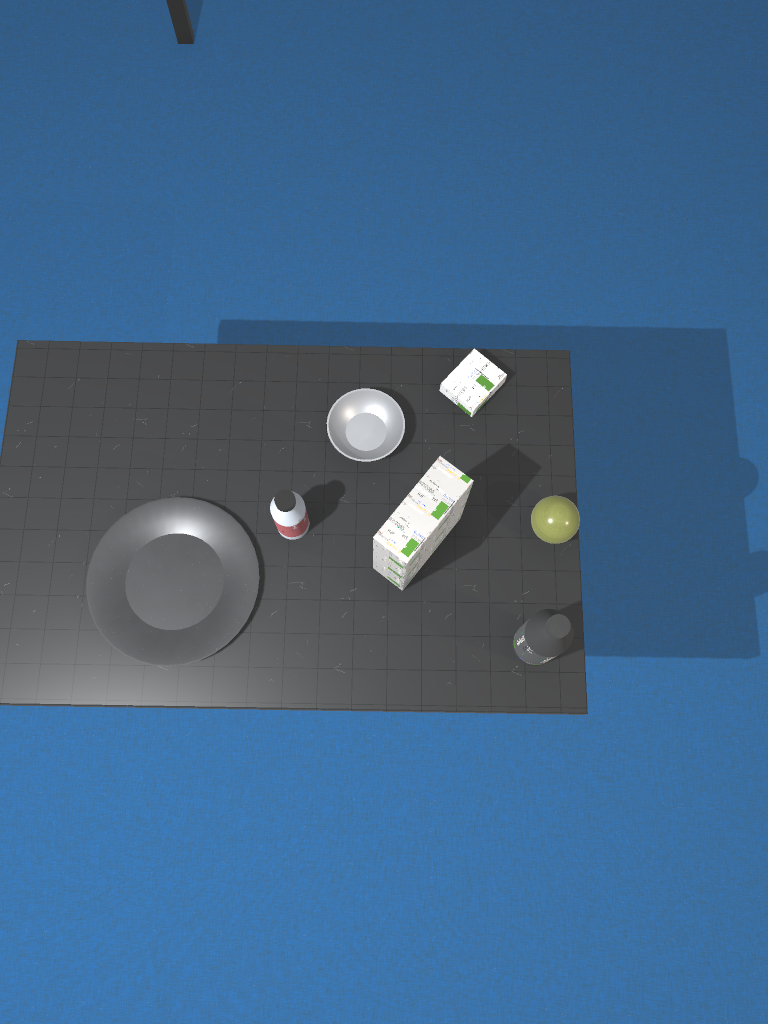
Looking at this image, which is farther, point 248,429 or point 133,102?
point 133,102

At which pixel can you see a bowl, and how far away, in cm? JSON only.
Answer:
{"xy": [365, 425], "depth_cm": 139.1}

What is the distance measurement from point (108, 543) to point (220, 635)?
227 millimetres

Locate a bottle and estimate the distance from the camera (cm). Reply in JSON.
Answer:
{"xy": [289, 514], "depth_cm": 123.9}

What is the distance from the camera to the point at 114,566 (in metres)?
1.32

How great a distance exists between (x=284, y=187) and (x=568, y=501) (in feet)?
5.68

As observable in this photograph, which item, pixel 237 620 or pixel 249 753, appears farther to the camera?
pixel 249 753

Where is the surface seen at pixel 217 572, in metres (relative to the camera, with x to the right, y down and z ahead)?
(-0.255, 0.093, 1.321)

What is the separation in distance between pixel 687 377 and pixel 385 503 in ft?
4.72

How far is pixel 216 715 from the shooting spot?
7.143 ft

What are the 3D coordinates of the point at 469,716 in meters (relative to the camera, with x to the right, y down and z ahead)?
(0.216, 0.517, 2.183)

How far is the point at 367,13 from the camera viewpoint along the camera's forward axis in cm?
279.8

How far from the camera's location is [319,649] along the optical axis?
129.4 centimetres

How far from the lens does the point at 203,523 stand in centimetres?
133.6

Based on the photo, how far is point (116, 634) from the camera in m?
1.28

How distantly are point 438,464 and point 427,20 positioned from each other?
2.22 metres

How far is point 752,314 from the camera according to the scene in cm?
250.8

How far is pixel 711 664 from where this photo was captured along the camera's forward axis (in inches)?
87.62

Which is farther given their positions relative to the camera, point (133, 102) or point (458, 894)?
point (133, 102)
